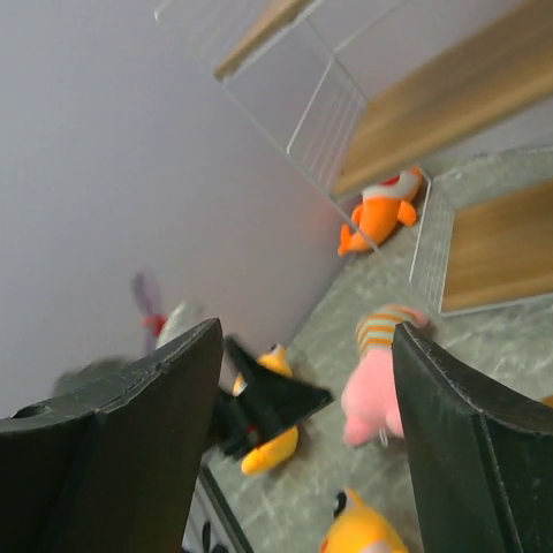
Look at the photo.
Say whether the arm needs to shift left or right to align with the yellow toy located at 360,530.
right

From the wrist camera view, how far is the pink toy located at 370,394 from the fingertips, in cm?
39cm

